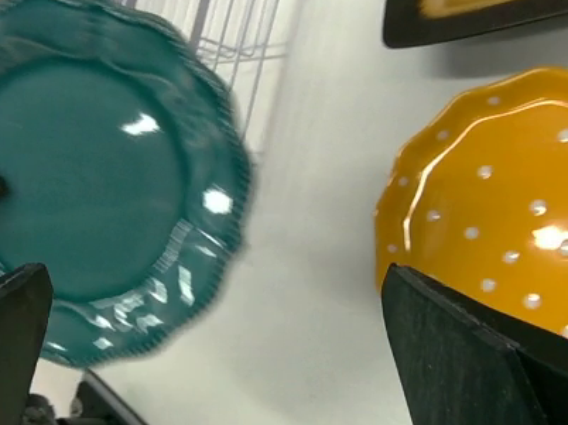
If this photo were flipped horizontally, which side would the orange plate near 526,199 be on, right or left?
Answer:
left
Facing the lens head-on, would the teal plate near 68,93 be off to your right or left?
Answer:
right
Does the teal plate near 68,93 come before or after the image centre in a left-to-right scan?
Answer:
before
